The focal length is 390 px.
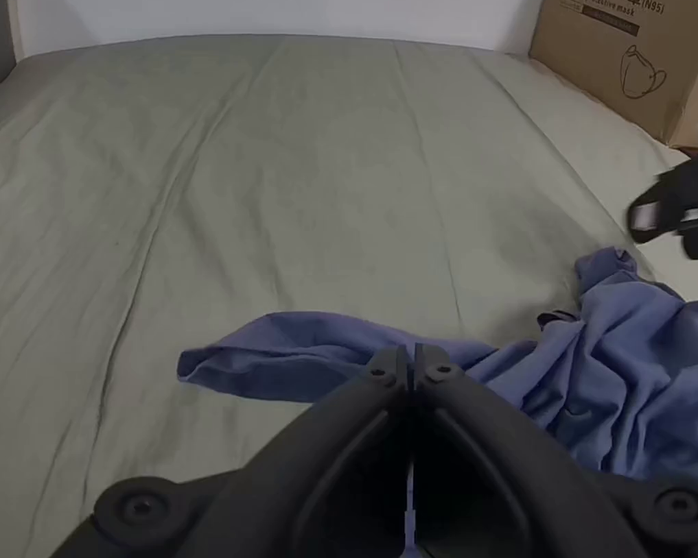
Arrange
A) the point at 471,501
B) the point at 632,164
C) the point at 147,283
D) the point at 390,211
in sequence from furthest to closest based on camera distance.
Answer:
the point at 632,164 > the point at 390,211 > the point at 147,283 > the point at 471,501

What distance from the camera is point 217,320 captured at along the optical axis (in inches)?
10.72

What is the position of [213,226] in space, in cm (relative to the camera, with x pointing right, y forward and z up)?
(-12.2, 33.7, 4.2)

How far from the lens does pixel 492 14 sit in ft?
2.904

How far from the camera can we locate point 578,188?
1.418ft

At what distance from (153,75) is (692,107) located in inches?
42.96

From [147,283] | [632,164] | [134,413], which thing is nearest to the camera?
[134,413]

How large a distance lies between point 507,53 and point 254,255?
3.459 feet

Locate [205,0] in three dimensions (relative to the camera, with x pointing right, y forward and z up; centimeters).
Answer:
(-37.4, 73.1, 63.5)

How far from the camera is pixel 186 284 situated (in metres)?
0.290

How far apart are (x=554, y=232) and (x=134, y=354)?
39.5 cm

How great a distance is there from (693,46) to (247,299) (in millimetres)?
917

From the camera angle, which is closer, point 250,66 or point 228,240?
point 228,240

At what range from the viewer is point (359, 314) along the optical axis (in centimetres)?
28.7

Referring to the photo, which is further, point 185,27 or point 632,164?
point 185,27

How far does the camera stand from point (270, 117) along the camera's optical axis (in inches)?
19.36

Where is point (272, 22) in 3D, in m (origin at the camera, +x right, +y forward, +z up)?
(-0.213, 0.811, 0.616)

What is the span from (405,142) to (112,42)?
0.832 metres

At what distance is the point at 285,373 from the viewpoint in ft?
0.769

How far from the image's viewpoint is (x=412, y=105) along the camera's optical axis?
565mm

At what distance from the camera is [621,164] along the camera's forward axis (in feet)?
1.640

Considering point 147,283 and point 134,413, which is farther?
point 147,283

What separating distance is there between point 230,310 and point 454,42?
3.380 ft
